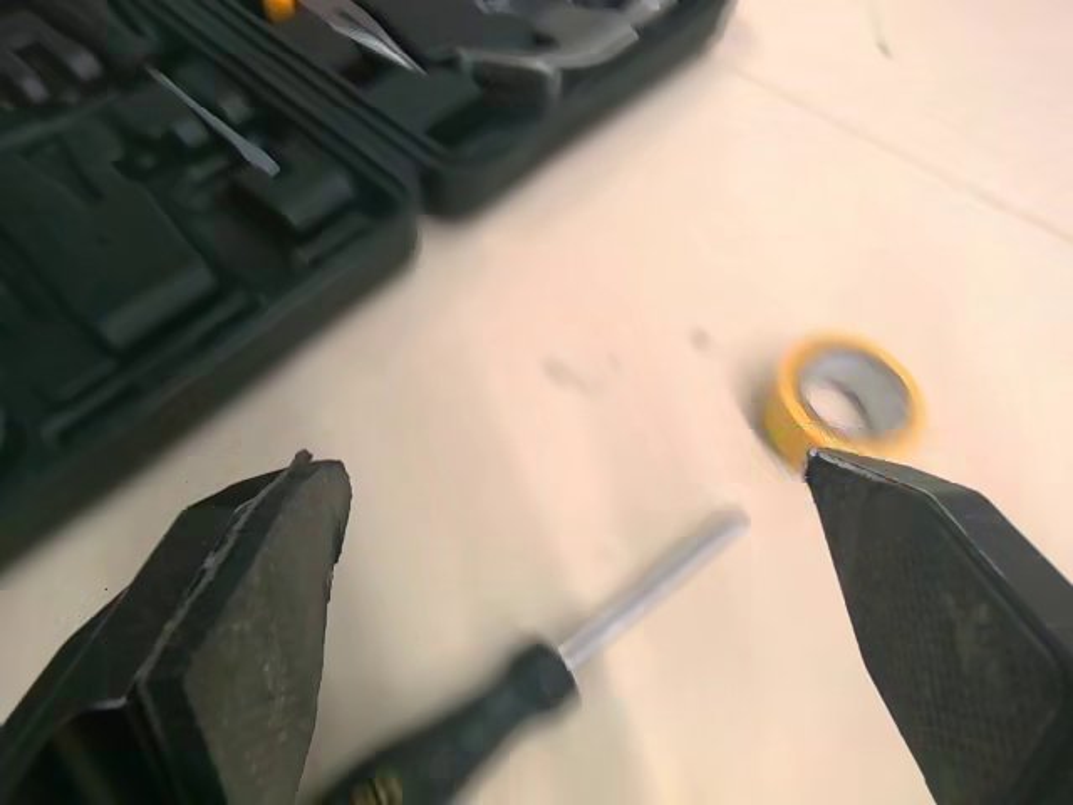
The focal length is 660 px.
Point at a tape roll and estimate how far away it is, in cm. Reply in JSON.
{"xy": [847, 364], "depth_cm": 21.1}
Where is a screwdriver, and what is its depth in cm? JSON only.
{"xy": [423, 770], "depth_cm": 14.8}
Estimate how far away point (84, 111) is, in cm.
24.7
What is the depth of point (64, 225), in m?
0.214
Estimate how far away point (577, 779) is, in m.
0.161
